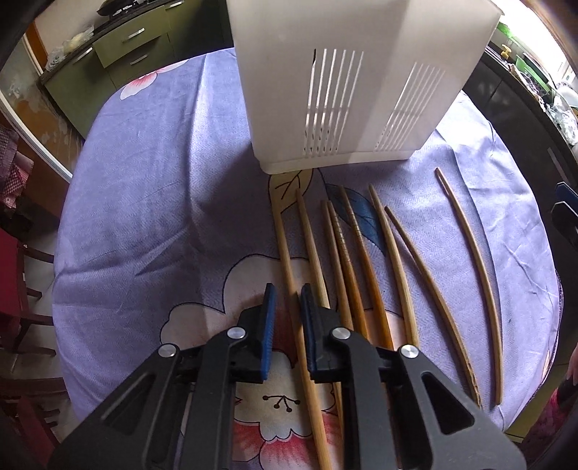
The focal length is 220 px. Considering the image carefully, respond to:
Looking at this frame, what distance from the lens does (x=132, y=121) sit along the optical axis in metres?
0.188

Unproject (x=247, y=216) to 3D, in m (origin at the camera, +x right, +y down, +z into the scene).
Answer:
(-0.026, -0.014, 0.146)

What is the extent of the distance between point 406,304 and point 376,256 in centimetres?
3.8

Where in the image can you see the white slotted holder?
[347,83]

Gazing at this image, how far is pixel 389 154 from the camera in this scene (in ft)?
0.502

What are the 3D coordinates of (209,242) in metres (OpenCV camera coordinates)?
(-0.051, 0.003, 0.140)

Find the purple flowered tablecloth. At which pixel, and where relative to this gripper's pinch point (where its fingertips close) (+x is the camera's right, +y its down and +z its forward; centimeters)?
(152, 203), offset (-10.6, -6.1, 2.0)

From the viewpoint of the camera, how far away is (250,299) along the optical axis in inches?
5.07

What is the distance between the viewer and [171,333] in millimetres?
120

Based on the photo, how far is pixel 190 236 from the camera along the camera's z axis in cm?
14.1

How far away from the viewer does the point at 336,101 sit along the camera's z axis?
97mm

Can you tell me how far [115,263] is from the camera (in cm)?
13.4

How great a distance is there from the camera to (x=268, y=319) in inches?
3.53

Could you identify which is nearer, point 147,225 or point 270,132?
point 270,132

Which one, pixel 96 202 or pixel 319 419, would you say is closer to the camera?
pixel 319 419

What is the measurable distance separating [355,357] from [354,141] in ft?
0.410

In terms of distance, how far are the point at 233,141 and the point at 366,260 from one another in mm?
138

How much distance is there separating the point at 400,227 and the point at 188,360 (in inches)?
5.74
